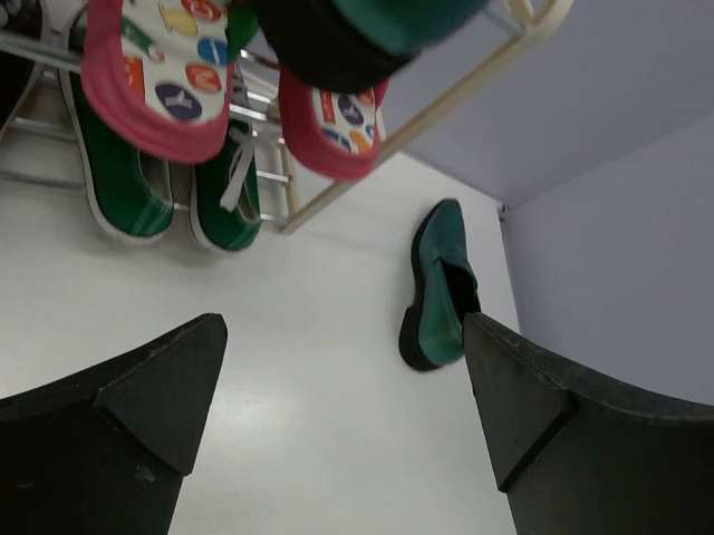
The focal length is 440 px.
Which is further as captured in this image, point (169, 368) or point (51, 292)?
point (51, 292)

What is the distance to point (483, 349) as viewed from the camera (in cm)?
12.8

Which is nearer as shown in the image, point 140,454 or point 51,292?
point 140,454

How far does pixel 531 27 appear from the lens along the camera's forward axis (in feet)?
0.95

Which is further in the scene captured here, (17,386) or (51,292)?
(51,292)

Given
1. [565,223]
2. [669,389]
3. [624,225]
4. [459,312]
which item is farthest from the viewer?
[565,223]

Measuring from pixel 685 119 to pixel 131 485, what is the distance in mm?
908

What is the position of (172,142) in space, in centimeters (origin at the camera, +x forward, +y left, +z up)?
(25.2, 10.9, 7.7)

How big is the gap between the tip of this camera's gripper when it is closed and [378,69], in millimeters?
105

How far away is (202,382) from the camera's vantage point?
0.13 metres

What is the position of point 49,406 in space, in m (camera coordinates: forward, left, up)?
(0.073, 0.052, -0.022)

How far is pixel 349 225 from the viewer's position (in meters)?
0.63

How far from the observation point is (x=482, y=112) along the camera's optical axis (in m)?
0.69

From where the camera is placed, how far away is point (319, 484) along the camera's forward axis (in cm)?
47.2

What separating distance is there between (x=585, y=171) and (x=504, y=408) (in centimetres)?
86.8

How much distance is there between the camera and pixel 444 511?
567 mm

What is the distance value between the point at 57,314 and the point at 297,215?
0.26m

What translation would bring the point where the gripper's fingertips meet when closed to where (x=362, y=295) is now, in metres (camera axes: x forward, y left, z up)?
(0.451, -0.009, -0.014)

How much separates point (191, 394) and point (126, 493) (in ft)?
0.11

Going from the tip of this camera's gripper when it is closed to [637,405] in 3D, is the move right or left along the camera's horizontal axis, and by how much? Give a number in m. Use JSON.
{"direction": "right", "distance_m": 0.050}

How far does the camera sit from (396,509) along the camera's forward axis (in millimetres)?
522

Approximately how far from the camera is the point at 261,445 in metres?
0.45

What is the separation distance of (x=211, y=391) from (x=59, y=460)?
67 millimetres

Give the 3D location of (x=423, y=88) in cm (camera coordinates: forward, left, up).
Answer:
(64.8, -9.4, 27.6)

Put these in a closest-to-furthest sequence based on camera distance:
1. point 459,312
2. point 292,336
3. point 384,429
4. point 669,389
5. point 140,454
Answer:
point 140,454
point 292,336
point 384,429
point 459,312
point 669,389

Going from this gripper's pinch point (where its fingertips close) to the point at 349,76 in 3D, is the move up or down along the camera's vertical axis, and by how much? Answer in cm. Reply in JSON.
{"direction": "up", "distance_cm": 9.9}

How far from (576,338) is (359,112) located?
0.63m
